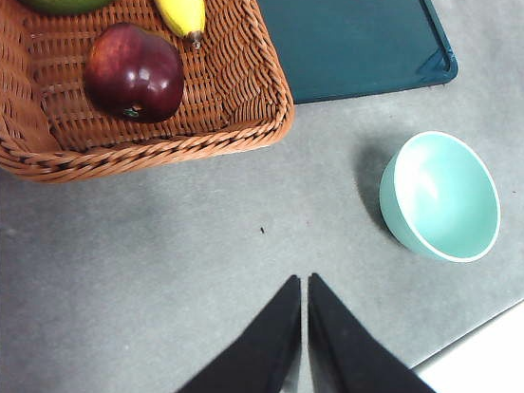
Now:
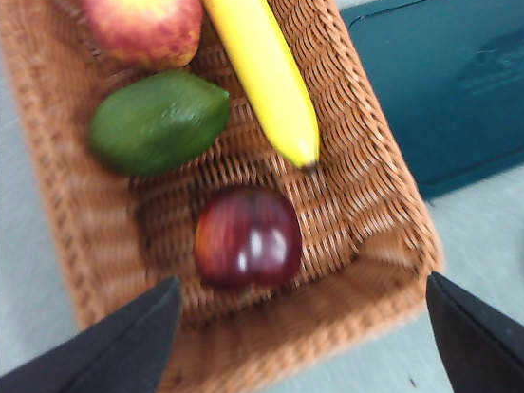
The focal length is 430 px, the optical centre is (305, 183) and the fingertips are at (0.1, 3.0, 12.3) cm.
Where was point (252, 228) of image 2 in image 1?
[144, 52]
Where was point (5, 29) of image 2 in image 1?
out of view
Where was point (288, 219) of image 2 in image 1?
[174, 61]
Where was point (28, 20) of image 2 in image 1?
out of view
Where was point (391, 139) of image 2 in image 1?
[263, 25]
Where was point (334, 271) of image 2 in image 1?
[206, 131]
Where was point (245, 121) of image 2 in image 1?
[141, 6]
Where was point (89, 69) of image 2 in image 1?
out of view
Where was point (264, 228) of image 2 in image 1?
[153, 57]
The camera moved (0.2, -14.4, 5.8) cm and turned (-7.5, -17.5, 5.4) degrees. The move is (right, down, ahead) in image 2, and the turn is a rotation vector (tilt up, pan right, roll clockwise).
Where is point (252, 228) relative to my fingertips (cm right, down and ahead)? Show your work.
Same point in image 1: (144, 52)
Lens distortion: small
With the camera's turn undone = (144, 52) rotated by (7.5, 17.5, -5.4) degrees = (265, 8)
Disparity in y = 8 − 228 = -220 px
Pixels from centre = 8 − 183 = -175 px
Depth = (focal length × move down − pixels from centre × move ahead) ÷ disparity = (430 × (-14.4) − (-175) × 5.8) ÷ (-220) = (-6192 − (-1015)) ÷ (-220) = -5177 ÷ (-220) = 23.5 cm
Right of the camera = (x − centre x) × depth ÷ focal length = (252 − 305) × 23.5 ÷ 430 = -2.9 cm
Down from the camera = (y − centre y) × depth ÷ focal length = (228 − 183) × 23.5 ÷ 430 = 2.5 cm
Offset = (right, down, depth) − fingertips = (-2.9, 2.5, 23.5) − (0.1, 3.0, 12.3) = (-3.0, -0.5, 11.2) cm
Between the fingers? no
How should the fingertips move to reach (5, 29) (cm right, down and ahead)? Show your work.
Same point in image 1: out of view, so can't triangulate
Depth by eye ≈ 24.5 cm
Right of the camera = (x − centre x) × depth ÷ focal length = (5 − 305) × 24.5 ÷ 430 = -17.1 cm
Down from the camera = (y − centre y) × depth ÷ focal length = (29 − 183) × 24.5 ÷ 430 = -8.8 cm
Offset = (right, down, depth) − fingertips = (-17.1, -8.8, 24.5) − (0.1, 3.0, 12.3) = (-17.2, -11.8, 12.2) cm
Between the fingers? no
